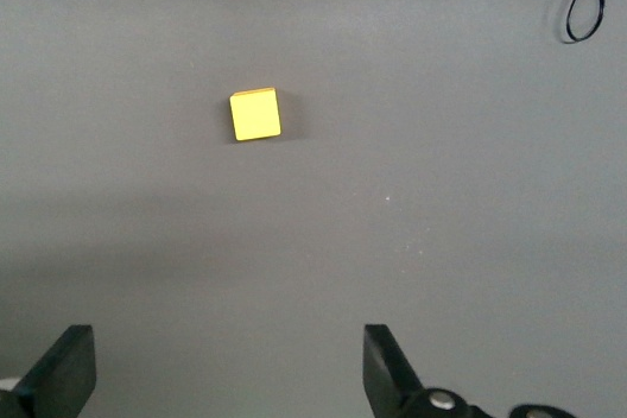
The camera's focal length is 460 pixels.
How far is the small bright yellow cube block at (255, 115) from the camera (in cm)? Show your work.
Physical size: about 5.2 cm
Opposite edges: (252, 91), (259, 138)
Apparent size = sqrt((259 - 252)^2 + (138 - 91)^2) = 48 px
Distance from the camera = focal length * physical size / apparent size = 460 * 5.2 / 48 = 49.8 cm
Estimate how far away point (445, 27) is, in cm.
52.8
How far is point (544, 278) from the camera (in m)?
0.598
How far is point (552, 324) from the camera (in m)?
0.613
